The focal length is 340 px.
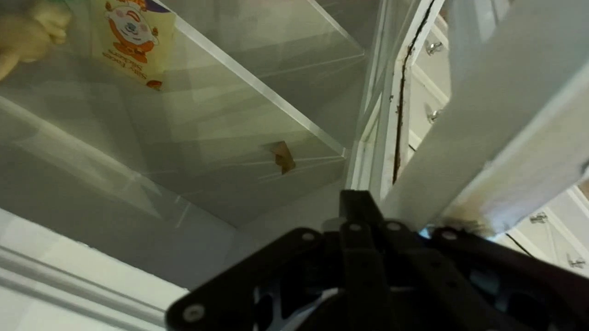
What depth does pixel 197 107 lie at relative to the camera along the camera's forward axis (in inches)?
21.09

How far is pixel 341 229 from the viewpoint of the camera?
12.5 cm

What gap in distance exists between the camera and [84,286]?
0.239 meters

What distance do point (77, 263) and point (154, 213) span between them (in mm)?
516

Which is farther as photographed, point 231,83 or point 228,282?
point 231,83

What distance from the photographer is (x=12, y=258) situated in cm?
21.8

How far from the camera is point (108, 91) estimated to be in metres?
0.552

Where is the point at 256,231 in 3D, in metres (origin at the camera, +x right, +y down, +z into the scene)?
(-0.091, 0.143, 0.750)

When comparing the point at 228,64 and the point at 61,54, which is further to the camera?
the point at 61,54

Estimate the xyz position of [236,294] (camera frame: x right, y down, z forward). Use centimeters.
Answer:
(-1.7, 3.5, 9.2)

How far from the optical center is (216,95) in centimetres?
50.5

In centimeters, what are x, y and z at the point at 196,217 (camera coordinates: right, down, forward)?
(-23.7, 11.6, 79.3)

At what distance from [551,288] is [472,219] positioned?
3.9 centimetres

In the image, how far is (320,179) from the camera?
2.021 feet

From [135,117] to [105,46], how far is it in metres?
0.144

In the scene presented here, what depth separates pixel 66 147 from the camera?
2.227 feet

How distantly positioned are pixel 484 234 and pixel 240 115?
0.437 metres

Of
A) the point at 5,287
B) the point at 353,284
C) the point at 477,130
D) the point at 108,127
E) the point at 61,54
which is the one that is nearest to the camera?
the point at 353,284

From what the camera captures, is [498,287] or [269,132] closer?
[498,287]

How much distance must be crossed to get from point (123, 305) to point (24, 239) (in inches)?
3.14

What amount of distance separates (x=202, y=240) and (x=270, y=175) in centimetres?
26.8

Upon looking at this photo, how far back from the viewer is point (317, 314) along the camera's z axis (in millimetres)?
88

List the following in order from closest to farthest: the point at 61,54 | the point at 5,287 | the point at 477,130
the point at 477,130, the point at 5,287, the point at 61,54
